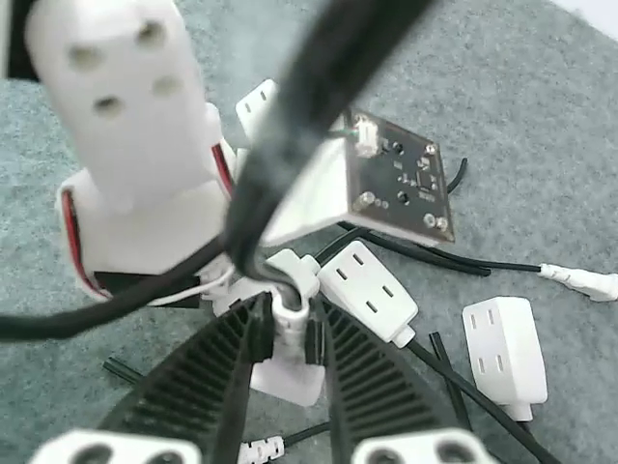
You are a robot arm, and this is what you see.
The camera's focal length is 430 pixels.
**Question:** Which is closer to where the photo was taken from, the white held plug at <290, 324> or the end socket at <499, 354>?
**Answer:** The white held plug

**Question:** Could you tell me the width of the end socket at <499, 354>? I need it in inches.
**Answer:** 1.4 inches

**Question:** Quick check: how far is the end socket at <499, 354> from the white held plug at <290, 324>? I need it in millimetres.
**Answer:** 134 millimetres

